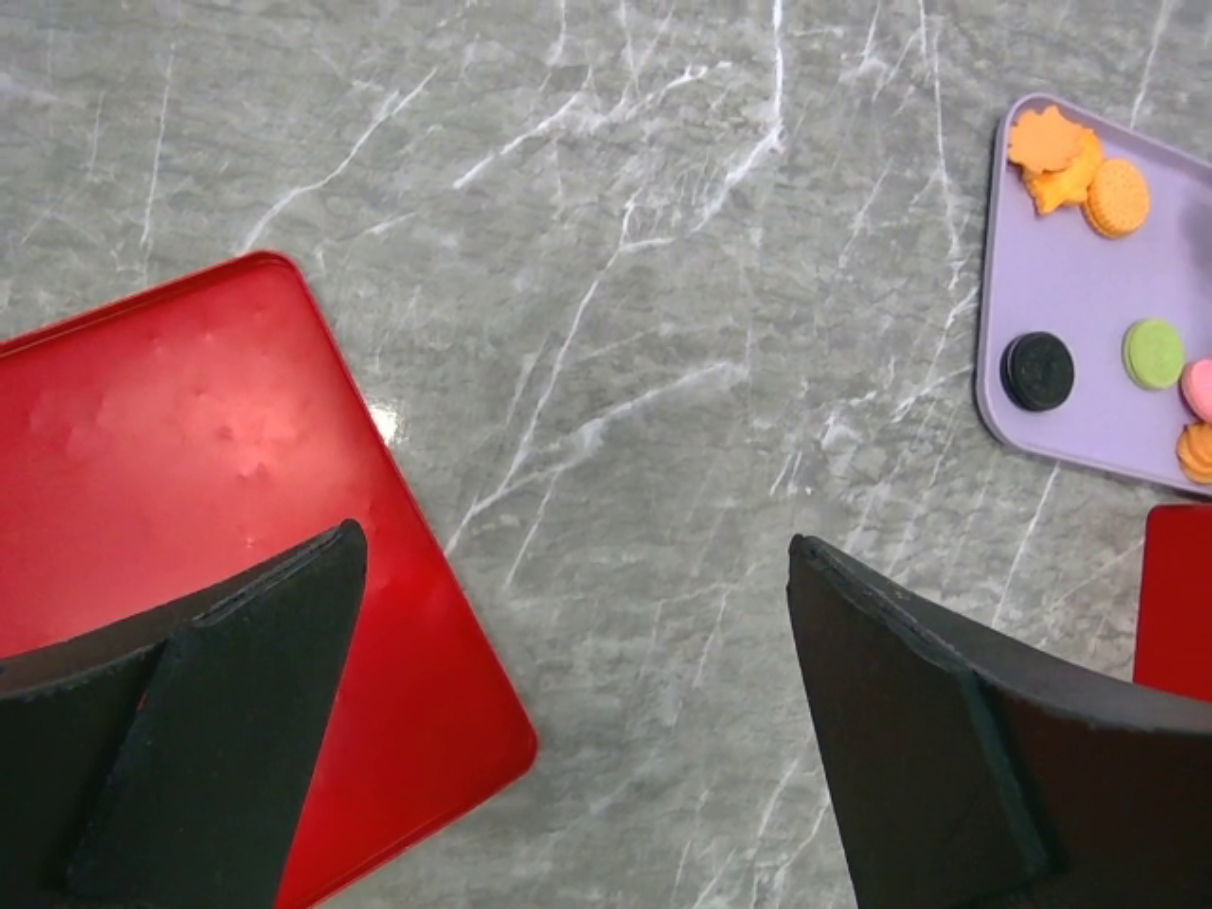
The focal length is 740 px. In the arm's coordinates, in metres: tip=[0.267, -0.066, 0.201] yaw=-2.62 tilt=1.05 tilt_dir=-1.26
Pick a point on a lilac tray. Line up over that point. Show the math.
Lilac tray: at (1057, 279)
Going straight down, the gripper lands at: (449, 551)
Gap right in the picture ≈ 0.358 m
Gap up in the picture ≈ 0.167 m
Picture right, in the arm's axes = (cos(yaw), sin(yaw)) = (cos(-2.62), sin(-2.62)) = (-0.867, -0.498)
Picture up, in the arm's axes = (-sin(yaw), cos(yaw)) = (0.498, -0.867)
Move = gap right × picture right + gap up × picture up = 0.358 × (-0.867, -0.498) + 0.167 × (0.498, -0.867) = (-0.227, -0.323) m
Goal = tip + move = (0.267, -0.066) + (-0.227, -0.323) = (0.040, -0.389) m
Distance to move = √((-0.227)² + (-0.323)²) = 0.395 m
Lined up already (within 0.02 m)? 0.395 ≥ 0.02, so no
